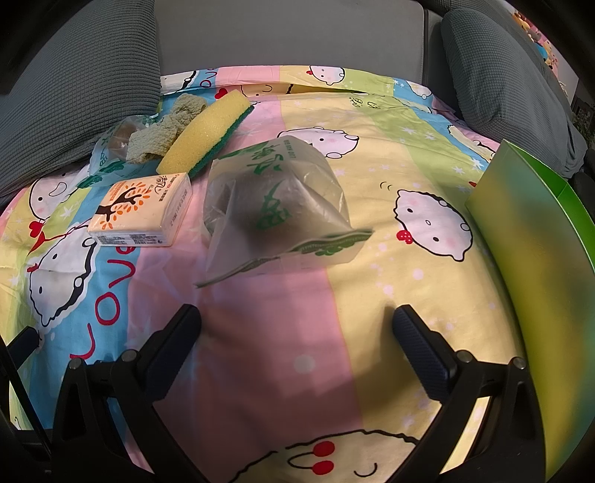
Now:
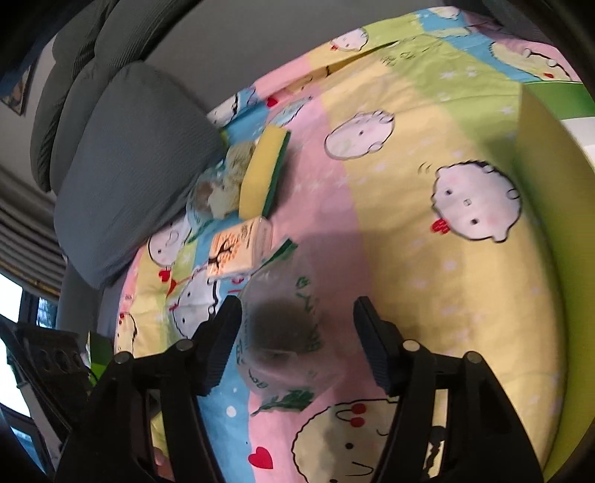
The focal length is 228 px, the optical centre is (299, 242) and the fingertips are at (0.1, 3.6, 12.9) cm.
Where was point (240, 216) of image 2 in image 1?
[159, 168]
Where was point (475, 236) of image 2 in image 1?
[438, 252]
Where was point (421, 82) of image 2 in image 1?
[384, 127]
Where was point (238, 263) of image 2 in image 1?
[140, 219]
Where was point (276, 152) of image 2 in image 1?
[238, 112]
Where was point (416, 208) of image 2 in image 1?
[379, 215]
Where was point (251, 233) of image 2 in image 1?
[170, 186]
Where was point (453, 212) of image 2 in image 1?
[416, 227]
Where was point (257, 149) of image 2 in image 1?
[216, 104]
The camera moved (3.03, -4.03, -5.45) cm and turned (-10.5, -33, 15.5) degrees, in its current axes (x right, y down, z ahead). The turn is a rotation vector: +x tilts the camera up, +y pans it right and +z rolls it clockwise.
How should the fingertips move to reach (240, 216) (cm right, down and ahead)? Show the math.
Same point in image 1: (159, 168)
Lens distortion: noticeable, but triangulation still works here
Without the rotation = (159, 168) rotated by (10.5, 33, -15.5) degrees = (283, 156)
Parallax in y = 156 - 216 = -60 px
Pixels from centre = 156 - 242 = -86 px
Depth = (focal length · move down - pixels from centre · move ahead) / parallax = (228 · (-4.03) - (-86) · (-5.45)) / (-60) = (-918.84 - 468.7) / (-60) = -1387.54 / (-60) = 23.1 cm
Right of the camera ≈ -6.2 cm
Down from the camera ≈ -2.7 cm
Offset = (right, down, depth) - fingertips = (-6.2, -2.7, 23.1) - (0.1, 3.6, 12.9) = (-6.3, -6.3, 10.2) cm
Between the fingers? no
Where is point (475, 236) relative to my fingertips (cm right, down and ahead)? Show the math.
Same point in image 1: (438, 252)
Lens distortion: noticeable, but triangulation still works here
Without the rotation = (438, 252) rotated by (10.5, 33, -15.5) degrees = (774, 90)
Parallax in x = 774 - 475 = 299 px
Pixels from centre = 774 - 299 = 475 px
Depth = (focal length · move right - pixels from centre · move ahead) / parallax = (228 · 3.03 - 475 · (-5.45)) / 299 = (690.84 - (-2588.75)) / 299 = 3279.59 / 299 = 11.0 cm
Right of the camera ≈ 10.9 cm
Down from the camera ≈ -0.3 cm
Offset = (right, down, depth) - fingertips = (10.9, -0.3, 11.0) - (0.1, 3.6, 12.9) = (10.8, -3.9, -1.9) cm
Between the fingers? no
